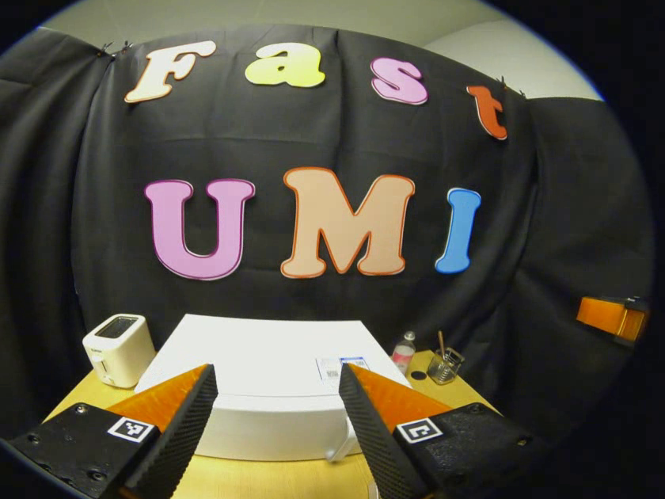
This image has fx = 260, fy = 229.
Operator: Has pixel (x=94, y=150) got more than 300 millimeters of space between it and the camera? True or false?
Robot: True
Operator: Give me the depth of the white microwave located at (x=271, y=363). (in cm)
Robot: 34.3 centimeters
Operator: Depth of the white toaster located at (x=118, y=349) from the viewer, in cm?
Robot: 38.8 centimeters
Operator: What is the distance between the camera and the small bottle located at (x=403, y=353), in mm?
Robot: 598 millimeters
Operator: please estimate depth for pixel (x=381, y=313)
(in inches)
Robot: 26.2 inches
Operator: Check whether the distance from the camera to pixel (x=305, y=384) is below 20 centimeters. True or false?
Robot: False
